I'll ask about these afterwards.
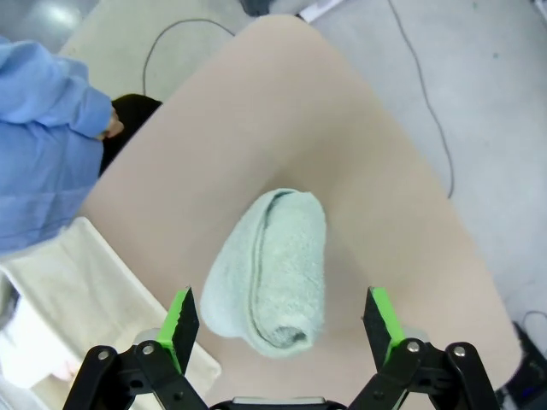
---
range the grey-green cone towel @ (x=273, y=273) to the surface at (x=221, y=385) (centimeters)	34.4
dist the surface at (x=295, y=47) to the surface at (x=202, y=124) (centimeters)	12.2
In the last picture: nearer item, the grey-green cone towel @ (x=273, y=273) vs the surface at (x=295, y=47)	grey-green cone towel @ (x=273, y=273)
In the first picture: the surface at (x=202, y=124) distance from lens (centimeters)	30.4
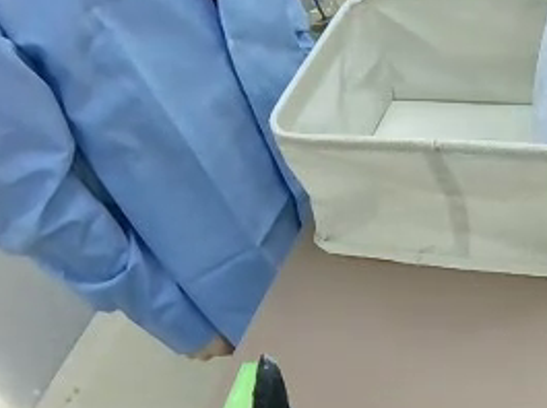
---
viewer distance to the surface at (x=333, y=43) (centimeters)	66.6
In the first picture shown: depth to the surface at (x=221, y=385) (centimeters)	39.4
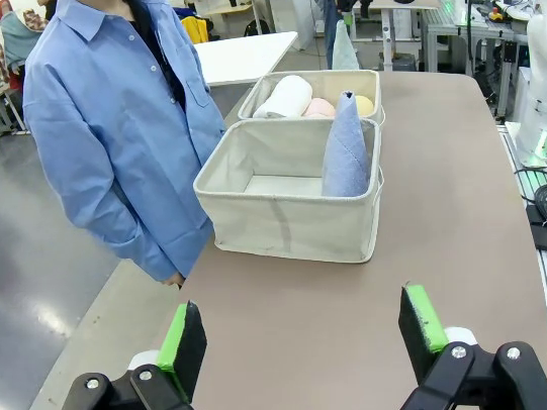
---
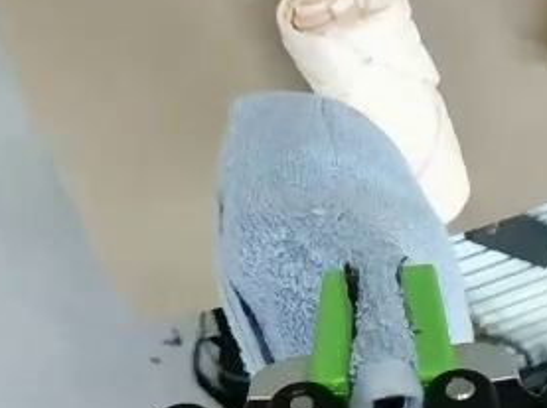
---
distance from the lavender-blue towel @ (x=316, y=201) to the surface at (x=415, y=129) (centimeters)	31.8
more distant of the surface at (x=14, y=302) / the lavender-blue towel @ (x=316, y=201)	surface at (x=14, y=302)
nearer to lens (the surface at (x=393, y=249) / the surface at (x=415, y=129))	surface at (x=393, y=249)
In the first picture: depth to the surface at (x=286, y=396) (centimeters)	38.5
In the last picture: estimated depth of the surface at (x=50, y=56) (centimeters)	48.1
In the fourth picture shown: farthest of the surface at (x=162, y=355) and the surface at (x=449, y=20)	surface at (x=162, y=355)
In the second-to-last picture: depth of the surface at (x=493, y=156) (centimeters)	71.4
